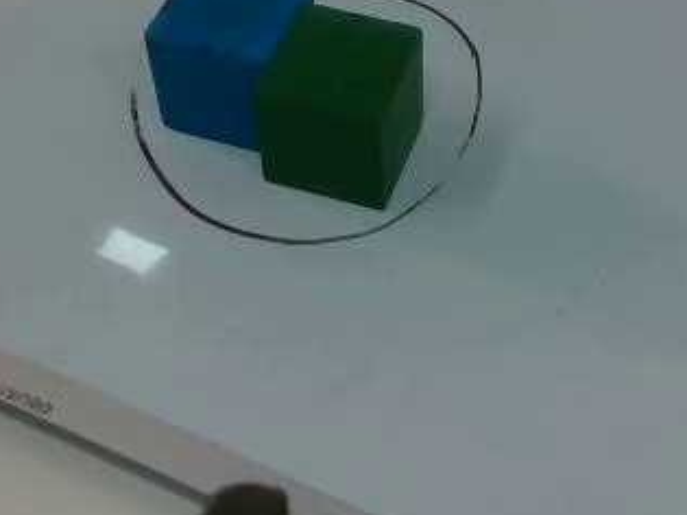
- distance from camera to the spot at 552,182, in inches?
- Around 19.8 in.
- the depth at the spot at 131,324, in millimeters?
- It's 472 mm away.
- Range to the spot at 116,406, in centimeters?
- Estimated at 44.9 cm.
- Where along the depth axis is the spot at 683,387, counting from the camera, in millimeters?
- I'd estimate 443 mm.
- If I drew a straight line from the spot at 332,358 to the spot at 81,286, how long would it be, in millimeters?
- Close to 98 mm.
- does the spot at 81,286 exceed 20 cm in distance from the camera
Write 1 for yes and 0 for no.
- 1
